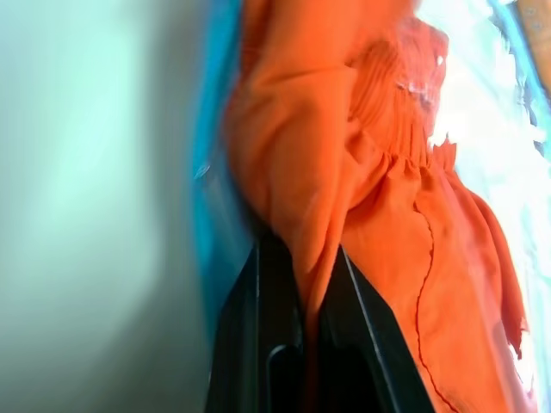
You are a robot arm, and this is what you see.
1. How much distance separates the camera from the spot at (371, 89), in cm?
13.3 cm.
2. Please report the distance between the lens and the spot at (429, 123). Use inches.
6.9 in.
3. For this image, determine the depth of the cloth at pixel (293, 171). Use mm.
71 mm.
